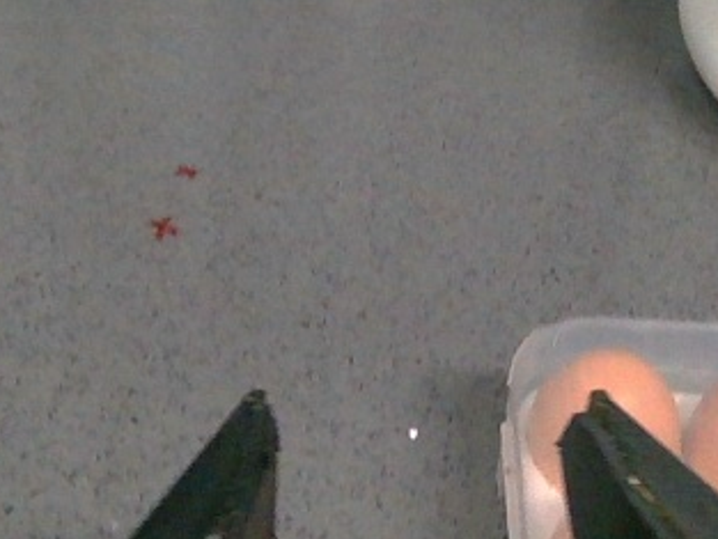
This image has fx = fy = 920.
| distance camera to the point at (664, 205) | 44 cm. |
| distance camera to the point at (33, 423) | 31 cm. |
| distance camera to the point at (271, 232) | 40 cm. |
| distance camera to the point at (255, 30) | 59 cm. |
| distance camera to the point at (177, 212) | 41 cm. |
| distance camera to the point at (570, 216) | 43 cm. |
